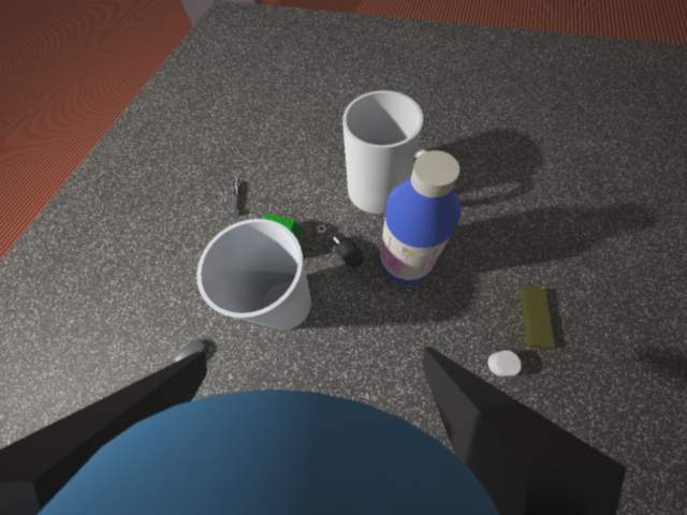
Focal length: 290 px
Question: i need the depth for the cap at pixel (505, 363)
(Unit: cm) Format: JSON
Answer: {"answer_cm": 26.6}

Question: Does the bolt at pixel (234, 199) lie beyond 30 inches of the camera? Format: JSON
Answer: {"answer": false}

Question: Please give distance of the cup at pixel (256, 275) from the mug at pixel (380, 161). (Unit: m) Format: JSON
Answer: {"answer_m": 0.167}

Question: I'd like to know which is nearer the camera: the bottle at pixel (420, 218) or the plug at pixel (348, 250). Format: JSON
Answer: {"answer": "bottle"}

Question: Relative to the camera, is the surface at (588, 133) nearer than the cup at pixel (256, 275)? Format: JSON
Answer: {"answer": false}

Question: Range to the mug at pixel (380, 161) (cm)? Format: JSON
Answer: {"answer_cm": 28.0}

